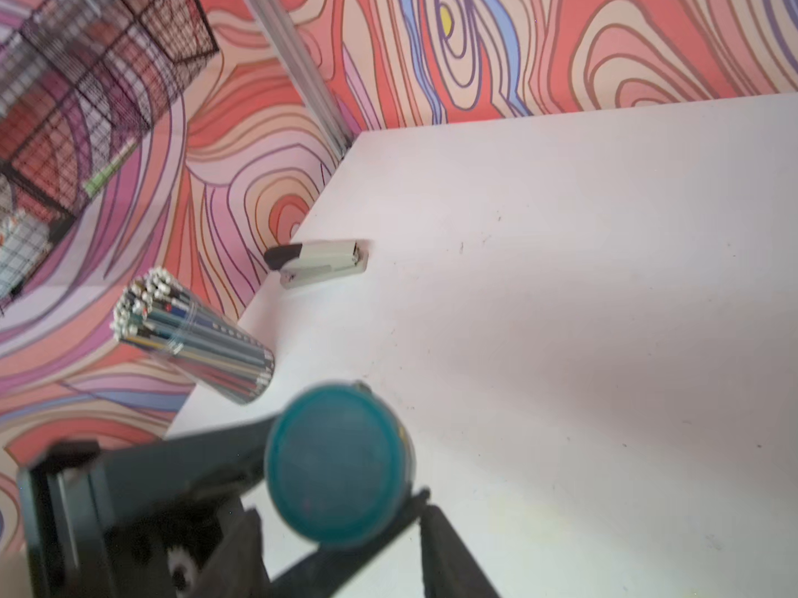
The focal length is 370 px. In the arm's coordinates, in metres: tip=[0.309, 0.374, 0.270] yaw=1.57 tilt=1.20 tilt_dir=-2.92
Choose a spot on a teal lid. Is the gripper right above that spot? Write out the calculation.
Teal lid: at (338, 467)
Spot straight below the gripper: (346, 528)
Error right in the picture ≈ 0.010 m (as if seen from straight overhead; perspective puts the point's pixel left of the landing spot)
Error up in the picture ≈ 0.007 m
Picture right, in the arm's axes = (cos(yaw), sin(yaw)) = (cos(1.57), sin(1.57)) = (0.001, 1.000)
Picture up, in the arm's axes = (-sin(yaw), cos(yaw)) = (-1.000, 0.001)
Move = error right · picture right + error up · picture up = 0.010 · (0.001, 1.000) + 0.007 · (-1.000, 0.001) = (-0.007, 0.010) m
Goal = tip + move = (0.309, 0.374) + (-0.007, 0.010) = (0.302, 0.384) m
Length of the move = √((-0.007)² + 0.010²) = 0.012 m
Lined up (within 0.02 m)? 0.012 < 0.02, so yes
